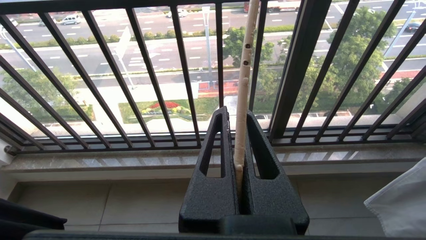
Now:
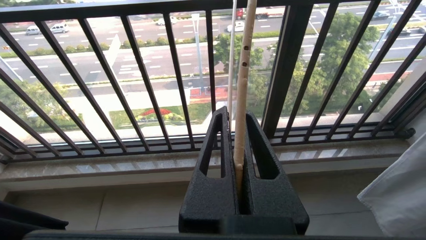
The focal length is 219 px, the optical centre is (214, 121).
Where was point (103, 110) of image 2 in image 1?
[107, 103]
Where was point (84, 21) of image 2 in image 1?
[88, 13]
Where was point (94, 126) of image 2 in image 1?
[101, 119]
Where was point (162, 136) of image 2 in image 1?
[168, 132]
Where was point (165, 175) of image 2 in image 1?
[170, 172]
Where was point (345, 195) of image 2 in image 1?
[355, 199]
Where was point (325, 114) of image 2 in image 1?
[337, 113]
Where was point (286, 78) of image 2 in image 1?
[300, 74]
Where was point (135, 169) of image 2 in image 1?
[140, 165]
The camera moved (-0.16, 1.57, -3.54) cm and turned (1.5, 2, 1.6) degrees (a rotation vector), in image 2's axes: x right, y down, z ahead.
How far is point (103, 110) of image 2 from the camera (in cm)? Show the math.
Same point in image 1: (107, 103)
Lens distortion: small
With the camera's turn undone = (107, 103) rotated by (-1.5, -2, -1.6) degrees = (97, 112)
Parallax in x = 97 − 103 = -6 px, too small to triangulate
Estimated depth ≈ 102.2 cm
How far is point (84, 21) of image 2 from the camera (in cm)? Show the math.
Same point in image 1: (88, 13)
Lens distortion: small
With the camera's turn undone = (88, 13) rotated by (-1.5, -2, -1.6) degrees = (76, 22)
Parallax in x = 76 − 84 = -8 px, too small to triangulate
Estimated depth ≈ 66.3 cm
